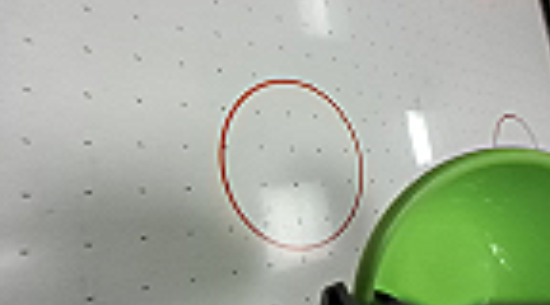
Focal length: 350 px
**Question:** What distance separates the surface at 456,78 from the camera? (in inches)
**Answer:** Seen from the camera, the surface at 456,78 lies at a depth of 15.1 in.

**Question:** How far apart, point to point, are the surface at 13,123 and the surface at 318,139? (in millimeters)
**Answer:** Between the surface at 13,123 and the surface at 318,139, the distance is 183 mm.

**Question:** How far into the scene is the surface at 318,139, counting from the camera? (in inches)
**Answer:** The camera sees the surface at 318,139 at a depth of 10.4 in.

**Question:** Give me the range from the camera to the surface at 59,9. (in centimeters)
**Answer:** From the viewpoint of this photo, the surface at 59,9 is 19.0 cm away.

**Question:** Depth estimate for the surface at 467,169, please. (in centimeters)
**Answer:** In this image, the depth of the surface at 467,169 is roughly 14.0 cm.

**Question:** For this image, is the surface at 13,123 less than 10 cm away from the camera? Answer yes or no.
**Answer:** no

